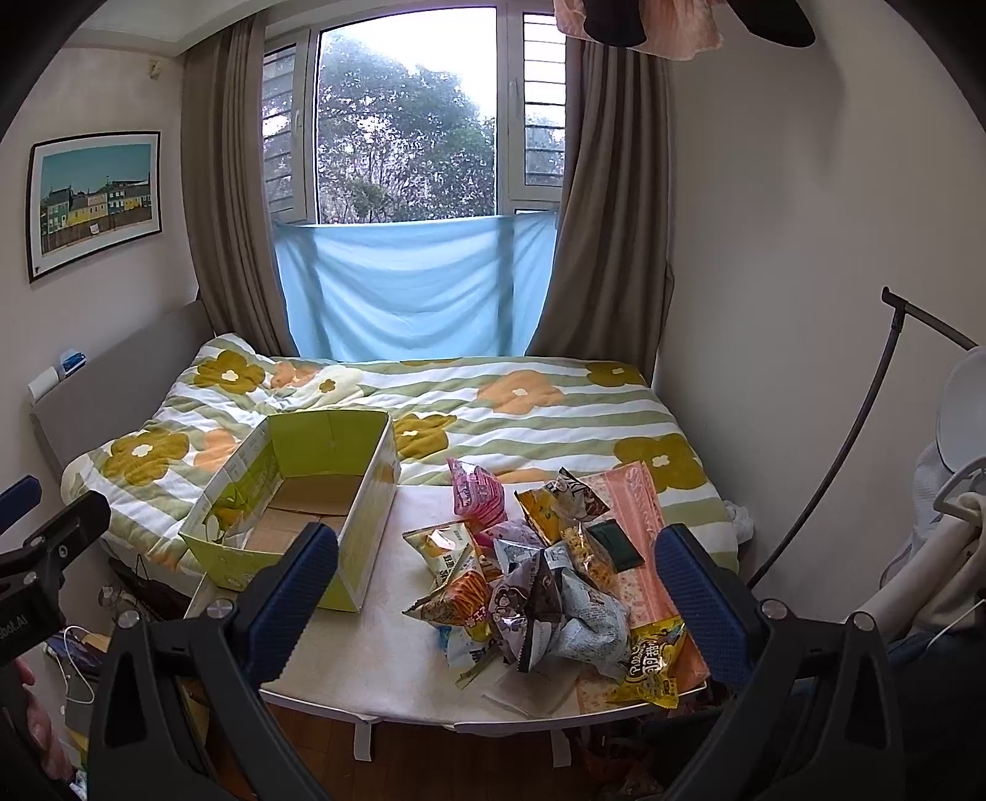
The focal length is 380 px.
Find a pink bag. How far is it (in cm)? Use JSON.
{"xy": [477, 493], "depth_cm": 52.8}
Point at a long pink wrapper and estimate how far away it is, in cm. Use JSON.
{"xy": [641, 542], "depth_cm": 51.2}
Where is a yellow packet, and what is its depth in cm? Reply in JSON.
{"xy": [653, 662], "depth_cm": 30.4}
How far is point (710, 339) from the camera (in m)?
1.098
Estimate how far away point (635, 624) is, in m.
0.401
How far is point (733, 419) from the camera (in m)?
0.984
